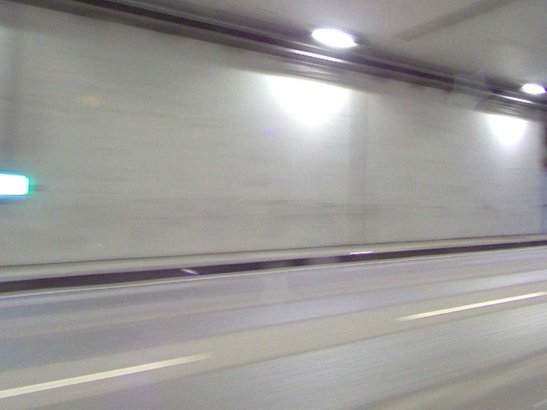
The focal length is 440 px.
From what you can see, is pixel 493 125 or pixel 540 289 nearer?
pixel 540 289

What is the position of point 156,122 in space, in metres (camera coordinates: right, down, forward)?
(-2.32, -1.57, 8.64)

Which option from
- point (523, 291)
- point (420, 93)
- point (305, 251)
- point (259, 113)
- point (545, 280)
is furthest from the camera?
point (420, 93)

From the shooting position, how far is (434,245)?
11.5 metres

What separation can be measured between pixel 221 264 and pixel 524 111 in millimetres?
13522

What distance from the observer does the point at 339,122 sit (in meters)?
11.4

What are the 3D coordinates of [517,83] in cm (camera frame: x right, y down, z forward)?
(824, -400, 1558)

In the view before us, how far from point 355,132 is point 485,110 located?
5.97 m

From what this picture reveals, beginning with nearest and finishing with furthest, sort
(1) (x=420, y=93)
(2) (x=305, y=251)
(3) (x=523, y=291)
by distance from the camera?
(3) (x=523, y=291) → (2) (x=305, y=251) → (1) (x=420, y=93)

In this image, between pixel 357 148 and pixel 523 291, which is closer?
pixel 523 291

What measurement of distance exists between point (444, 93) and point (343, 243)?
638 centimetres

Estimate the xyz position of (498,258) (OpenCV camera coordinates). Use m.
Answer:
(4.86, 1.11, 10.03)

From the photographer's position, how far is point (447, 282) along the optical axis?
731 cm

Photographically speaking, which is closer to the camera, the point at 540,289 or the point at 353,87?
the point at 540,289

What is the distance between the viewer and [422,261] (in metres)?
9.35

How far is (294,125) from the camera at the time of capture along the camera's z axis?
10540mm

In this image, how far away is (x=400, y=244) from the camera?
35.6 feet

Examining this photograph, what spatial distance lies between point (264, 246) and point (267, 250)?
0.57 m

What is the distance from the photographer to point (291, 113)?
34.5 feet

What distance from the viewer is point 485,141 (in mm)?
15003

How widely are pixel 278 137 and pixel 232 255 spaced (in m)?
3.24

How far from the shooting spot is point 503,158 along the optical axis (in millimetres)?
15631

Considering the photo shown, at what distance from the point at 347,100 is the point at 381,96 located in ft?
4.16
